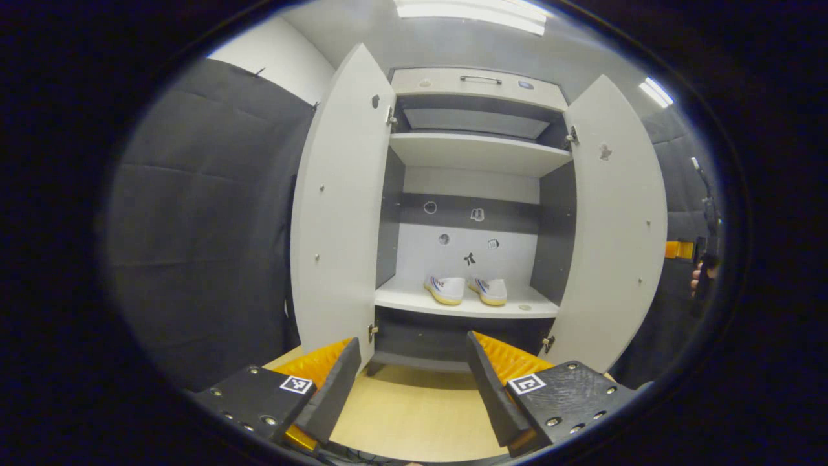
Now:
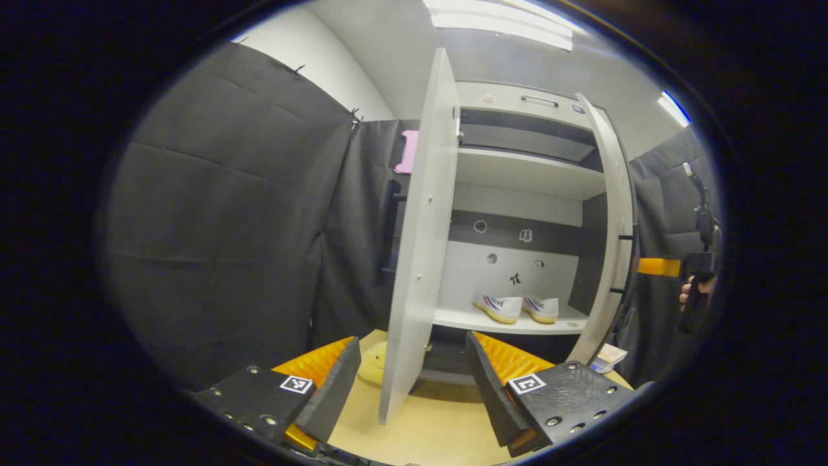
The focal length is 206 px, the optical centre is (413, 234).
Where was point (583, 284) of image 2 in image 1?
[543, 263]
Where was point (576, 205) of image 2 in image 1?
[532, 182]
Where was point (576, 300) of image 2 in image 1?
[537, 281]
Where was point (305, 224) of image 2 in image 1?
[271, 217]
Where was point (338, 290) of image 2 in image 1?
hidden
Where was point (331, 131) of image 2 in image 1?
[294, 126]
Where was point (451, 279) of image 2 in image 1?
[405, 262]
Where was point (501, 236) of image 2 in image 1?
[452, 216]
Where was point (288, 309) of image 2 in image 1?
[263, 301]
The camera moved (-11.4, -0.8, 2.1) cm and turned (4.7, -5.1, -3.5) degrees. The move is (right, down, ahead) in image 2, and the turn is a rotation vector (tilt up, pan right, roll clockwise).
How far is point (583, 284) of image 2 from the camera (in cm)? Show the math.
Same point in image 1: (543, 263)
Lens distortion: too large to triangulate
Estimated depth ≈ 52.7 cm
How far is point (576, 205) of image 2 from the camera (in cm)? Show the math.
Same point in image 1: (532, 182)
Lens distortion: too large to triangulate
Estimated depth ≈ 61.6 cm
